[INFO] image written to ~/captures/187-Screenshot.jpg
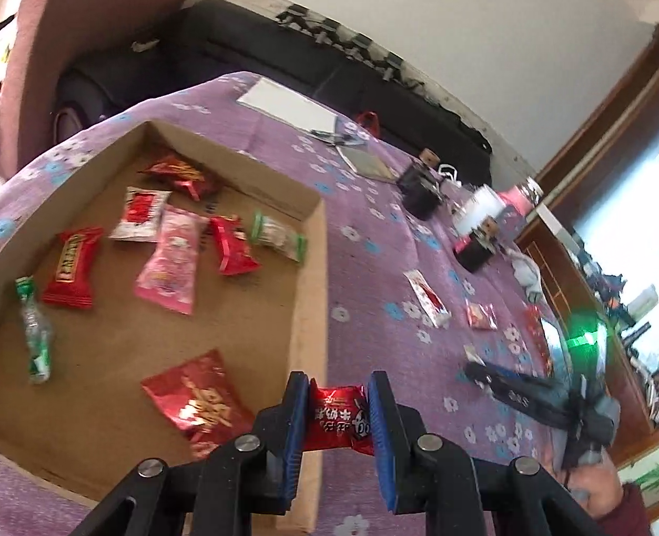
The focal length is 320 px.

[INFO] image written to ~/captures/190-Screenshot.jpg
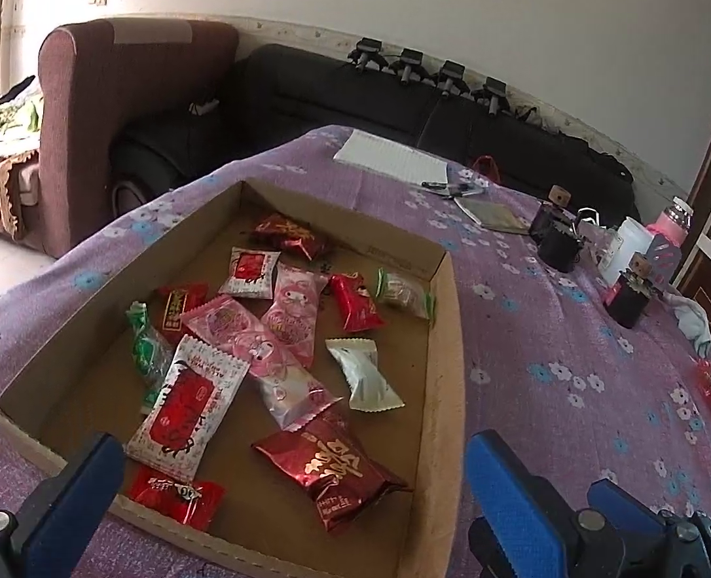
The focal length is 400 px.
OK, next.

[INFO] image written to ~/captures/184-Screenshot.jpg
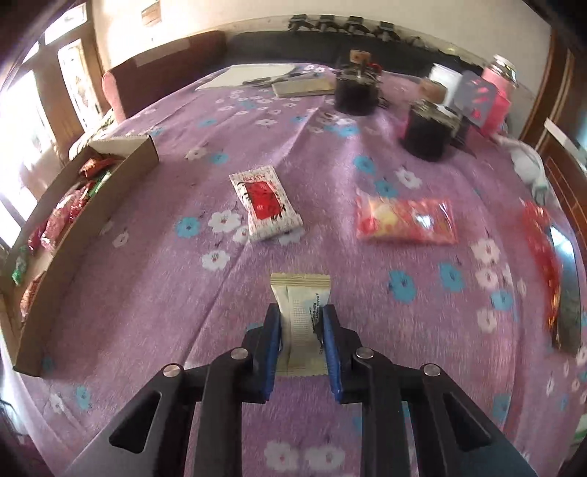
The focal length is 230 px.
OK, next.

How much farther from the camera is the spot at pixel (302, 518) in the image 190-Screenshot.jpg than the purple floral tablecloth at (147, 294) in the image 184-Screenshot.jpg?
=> 3 cm
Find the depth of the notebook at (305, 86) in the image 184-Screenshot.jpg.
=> 33 cm
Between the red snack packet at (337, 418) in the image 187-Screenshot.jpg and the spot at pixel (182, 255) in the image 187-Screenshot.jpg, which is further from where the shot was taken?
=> the spot at pixel (182, 255) in the image 187-Screenshot.jpg
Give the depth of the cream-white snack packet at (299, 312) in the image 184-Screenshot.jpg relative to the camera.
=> 12 cm
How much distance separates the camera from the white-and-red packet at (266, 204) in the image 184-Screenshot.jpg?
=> 16 cm
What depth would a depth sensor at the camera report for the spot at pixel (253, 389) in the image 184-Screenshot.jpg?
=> 7 cm
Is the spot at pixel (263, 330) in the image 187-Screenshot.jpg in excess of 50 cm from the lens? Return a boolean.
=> false
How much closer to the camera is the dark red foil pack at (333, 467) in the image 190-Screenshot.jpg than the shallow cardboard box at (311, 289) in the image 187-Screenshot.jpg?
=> 8 cm
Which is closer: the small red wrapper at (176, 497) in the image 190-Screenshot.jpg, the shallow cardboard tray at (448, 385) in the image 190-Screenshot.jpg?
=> the small red wrapper
